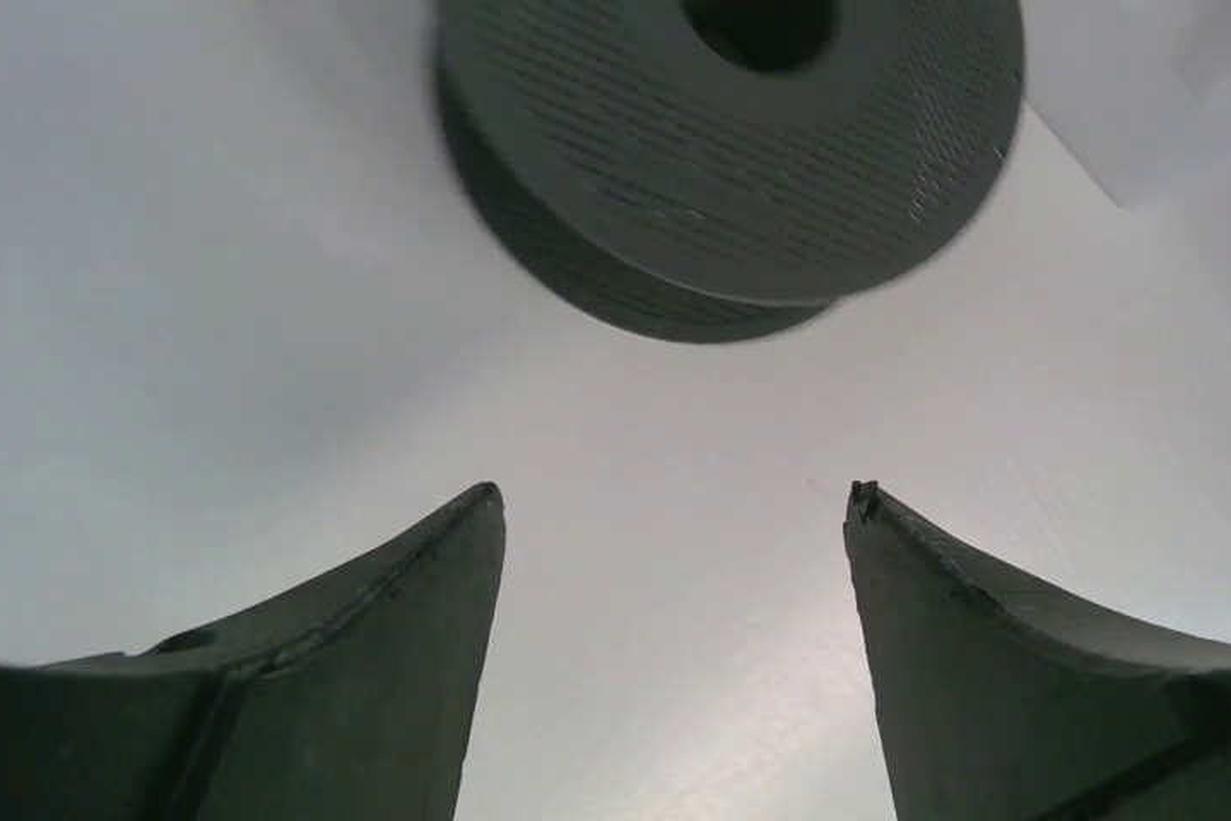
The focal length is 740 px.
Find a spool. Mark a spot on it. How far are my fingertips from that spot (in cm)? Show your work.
Where the fingertips would meet: at (675, 500), depth: about 14.9 cm
Spool: at (724, 154), depth: about 21.9 cm
Forward = object depth - fingertip depth = 21.9 - 14.9 = 7.0 cm
Right of the fingertips: about 1.4 cm
Down from the fingertips: about -9.5 cm
Total distance = sqrt(forward^2 + right^2 + down^2) = sqrt(7.0^2 + 1.4^2 + (-9.5)^2) = 11.9 cm
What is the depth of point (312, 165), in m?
0.247
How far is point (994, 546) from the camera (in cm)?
31.0
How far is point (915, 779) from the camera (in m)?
0.107
